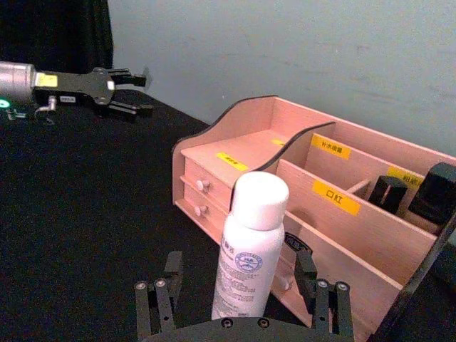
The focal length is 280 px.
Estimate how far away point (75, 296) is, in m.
0.256
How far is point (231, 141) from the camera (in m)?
0.397
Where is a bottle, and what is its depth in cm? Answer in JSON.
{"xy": [254, 233], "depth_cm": 18.2}
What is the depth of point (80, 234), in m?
0.323
